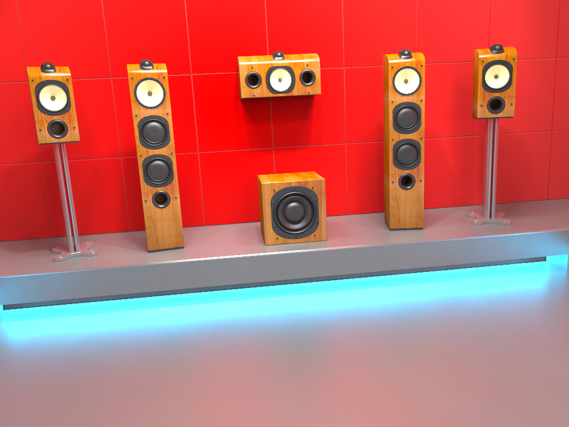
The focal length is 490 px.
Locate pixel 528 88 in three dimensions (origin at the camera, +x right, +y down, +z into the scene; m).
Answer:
(1.70, -0.87, 3.44)

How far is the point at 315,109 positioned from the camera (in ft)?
10.8

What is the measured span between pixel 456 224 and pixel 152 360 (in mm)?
1966

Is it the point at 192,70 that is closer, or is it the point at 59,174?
the point at 59,174

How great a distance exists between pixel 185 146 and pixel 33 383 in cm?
174

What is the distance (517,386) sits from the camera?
1761mm

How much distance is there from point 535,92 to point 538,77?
0.33ft

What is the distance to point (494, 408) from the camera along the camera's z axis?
1.64 metres

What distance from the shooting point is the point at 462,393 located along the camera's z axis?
1736 millimetres

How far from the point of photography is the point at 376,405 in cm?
169

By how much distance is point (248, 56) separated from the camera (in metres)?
3.03

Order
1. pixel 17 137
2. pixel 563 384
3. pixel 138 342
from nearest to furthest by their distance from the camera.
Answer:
pixel 563 384
pixel 138 342
pixel 17 137

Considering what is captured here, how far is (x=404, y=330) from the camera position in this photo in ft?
7.32

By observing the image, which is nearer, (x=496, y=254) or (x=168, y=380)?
(x=168, y=380)

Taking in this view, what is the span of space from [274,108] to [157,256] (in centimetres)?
125

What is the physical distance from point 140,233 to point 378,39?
79.6 inches

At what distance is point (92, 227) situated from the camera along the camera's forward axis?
3.28 m

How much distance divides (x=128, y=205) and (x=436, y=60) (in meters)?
2.28

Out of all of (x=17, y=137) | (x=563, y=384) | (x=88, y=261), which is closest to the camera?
(x=563, y=384)

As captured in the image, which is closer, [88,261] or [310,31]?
[88,261]

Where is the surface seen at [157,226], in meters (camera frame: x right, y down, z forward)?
(-0.71, 0.07, 2.77)

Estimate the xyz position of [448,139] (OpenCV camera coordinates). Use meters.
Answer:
(1.15, -0.51, 3.44)

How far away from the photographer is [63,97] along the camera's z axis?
261 cm
